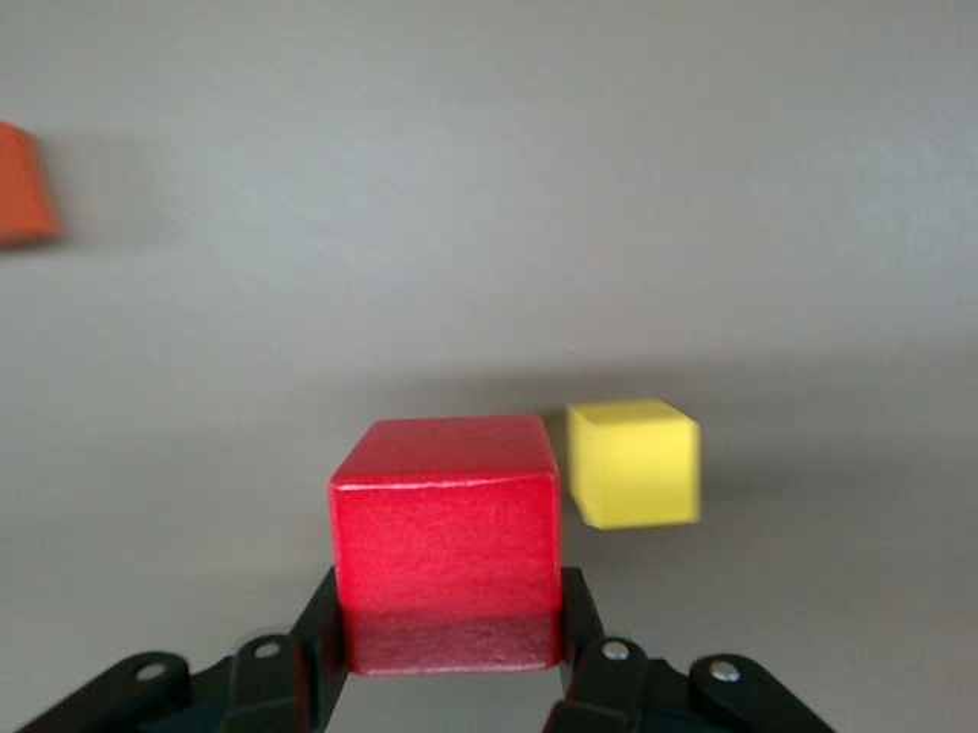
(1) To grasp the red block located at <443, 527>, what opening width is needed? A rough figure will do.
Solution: 50 mm
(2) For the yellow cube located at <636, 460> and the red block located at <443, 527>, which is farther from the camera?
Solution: the yellow cube
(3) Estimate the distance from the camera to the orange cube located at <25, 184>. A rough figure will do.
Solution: 263 mm
